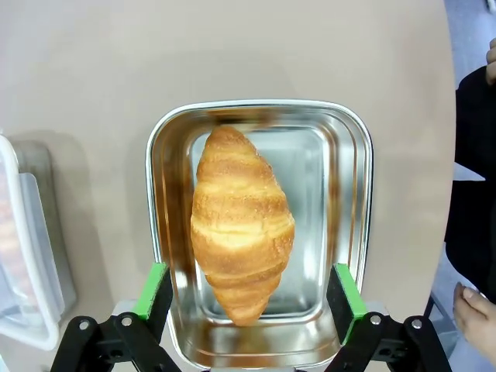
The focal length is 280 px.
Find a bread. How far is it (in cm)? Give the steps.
Location: (242, 218)
Edges: (191, 225), (294, 225)
Size in the image = 294 - 191 = 103 px
Physical size ~ 6.5 cm
Distance = focal length * physical size / size in the image = 280 * 6.5 / 103 = 17.7 cm
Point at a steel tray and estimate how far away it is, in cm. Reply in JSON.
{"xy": [315, 145], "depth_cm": 19.6}
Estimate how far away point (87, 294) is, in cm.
23.0
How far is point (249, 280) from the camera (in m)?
0.172
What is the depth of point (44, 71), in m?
0.188
